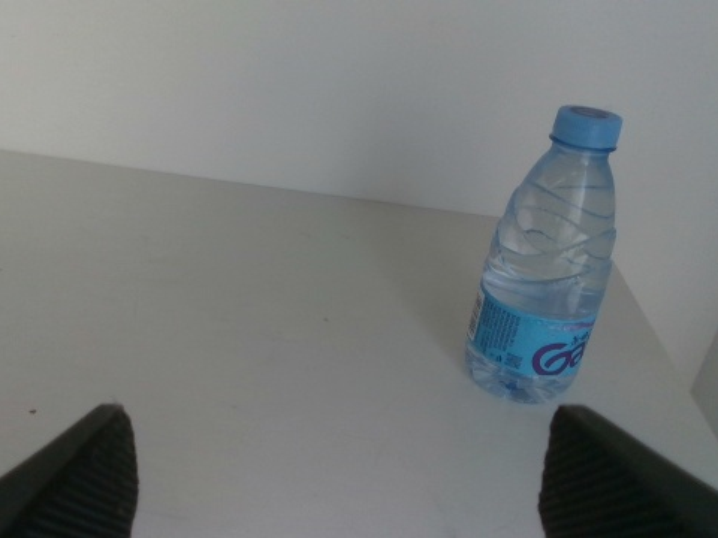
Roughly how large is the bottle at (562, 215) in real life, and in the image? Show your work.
Real size ≈ 16.1 cm
Opposite edges: (509, 397), (594, 109)
Size in pixels = √((594 − 509)² + (397 − 109)²) = 300 px
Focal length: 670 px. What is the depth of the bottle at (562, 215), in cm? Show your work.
Distance = focal length × real size ÷ size in pixels = 670 × 16.1 ÷ 300 = 36.0 cm
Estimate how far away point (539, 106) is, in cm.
58.3
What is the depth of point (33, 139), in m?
0.656
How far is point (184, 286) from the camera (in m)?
0.472
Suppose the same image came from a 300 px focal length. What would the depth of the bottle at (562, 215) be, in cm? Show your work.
Distance = focal length × real size ÷ size in pixels = 300 × 16.1 ÷ 300 = 16.1 cm
